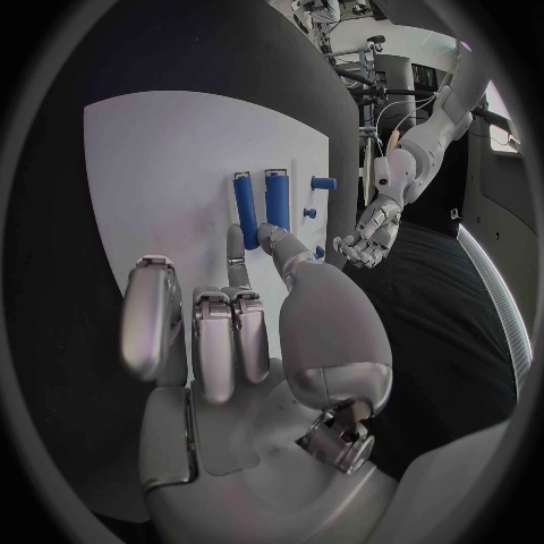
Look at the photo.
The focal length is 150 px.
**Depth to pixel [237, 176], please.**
The distance from the camera to pixel [237, 176] is 0.126 metres.

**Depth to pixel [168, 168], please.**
The distance from the camera to pixel [168, 168] is 0.090 metres.

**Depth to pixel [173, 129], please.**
The distance from the camera to pixel [173, 129] is 0.084 metres.

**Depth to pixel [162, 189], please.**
The distance from the camera to pixel [162, 189] is 0.092 metres.

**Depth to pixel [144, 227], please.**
The distance from the camera to pixel [144, 227] is 0.087 metres.

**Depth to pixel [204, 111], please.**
The distance from the camera to pixel [204, 111] is 0.097 metres.

